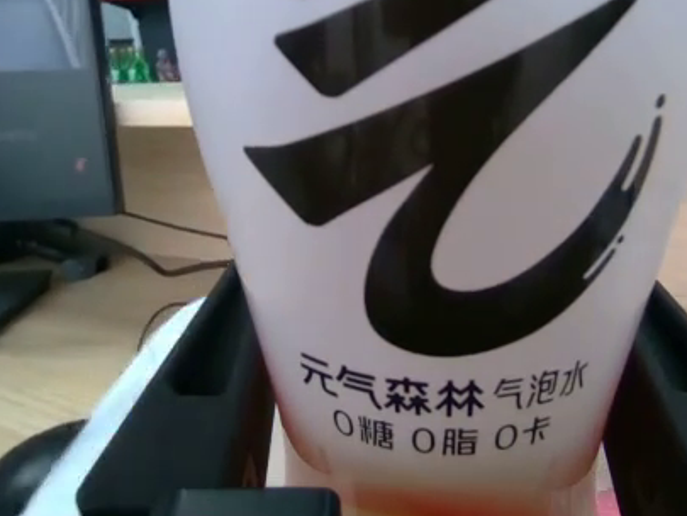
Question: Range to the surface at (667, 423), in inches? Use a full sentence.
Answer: The distance from the camera to the surface at (667, 423) is 2.8 in.

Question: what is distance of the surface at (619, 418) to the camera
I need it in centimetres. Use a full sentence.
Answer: Measured from the camera, the surface at (619, 418) is 8.7 cm away.

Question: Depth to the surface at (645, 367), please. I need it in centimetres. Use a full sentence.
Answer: Looking through the camera, the surface at (645, 367) is about 8.0 cm away.

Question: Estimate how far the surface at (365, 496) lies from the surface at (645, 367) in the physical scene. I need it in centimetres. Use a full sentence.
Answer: The distance separating the surface at (645, 367) and the surface at (365, 496) is roughly 4.7 cm.

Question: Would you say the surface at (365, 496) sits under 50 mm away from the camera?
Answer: No

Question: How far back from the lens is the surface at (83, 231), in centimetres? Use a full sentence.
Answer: The surface at (83, 231) is at a depth of 58.3 cm.

